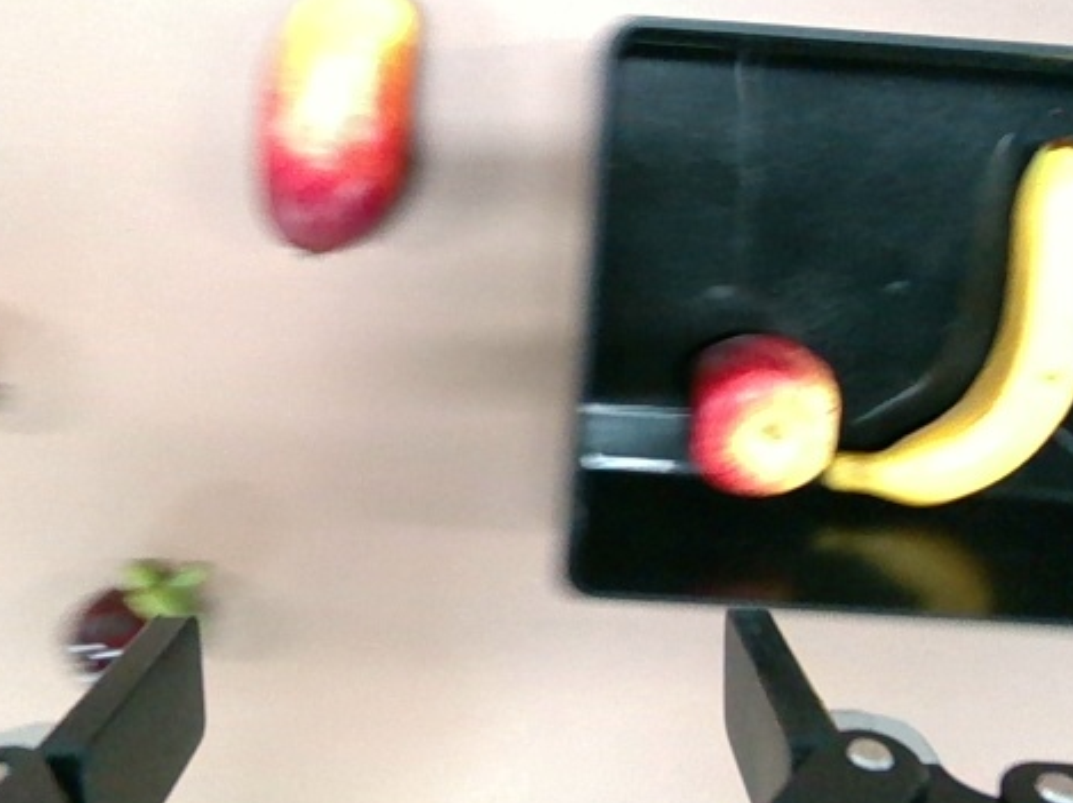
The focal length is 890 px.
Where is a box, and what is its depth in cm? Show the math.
Location: (790, 177)
Edges: (905, 614), (941, 39)
Size in pixels = sqrt((941 - 905)^2 + (614 - 39)^2) = 576 px
Real size ≈ 25.1 cm
Depth = focal length * real size / size in pixels = 890 * 25.1 / 576 = 38.8 cm
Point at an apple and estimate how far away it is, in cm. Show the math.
Location: (762, 417)
Edges: (765, 335), (765, 495)
Size in pixels = 495 - 335 = 160 px
Real size ≈ 7.6 cm
Depth = focal length * real size / size in pixels = 890 * 7.6 / 160 = 42.3 cm
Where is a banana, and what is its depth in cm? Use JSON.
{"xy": [1030, 335], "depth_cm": 40.6}
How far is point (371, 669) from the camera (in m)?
0.52
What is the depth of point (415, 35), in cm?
39.2
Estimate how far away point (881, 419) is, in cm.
45.9
